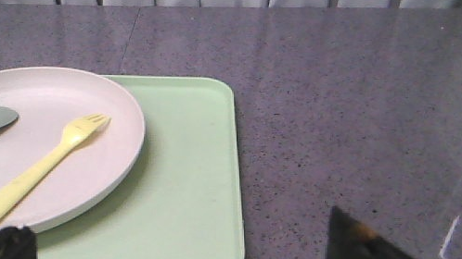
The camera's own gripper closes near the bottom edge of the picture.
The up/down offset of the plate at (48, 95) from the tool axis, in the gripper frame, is 60 millimetres down.
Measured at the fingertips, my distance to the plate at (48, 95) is 382 millimetres.
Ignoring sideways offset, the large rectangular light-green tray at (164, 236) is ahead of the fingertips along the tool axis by 188 millimetres.
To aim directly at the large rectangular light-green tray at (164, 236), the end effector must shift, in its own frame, down.
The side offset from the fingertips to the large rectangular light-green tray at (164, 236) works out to 7 millimetres to the left.
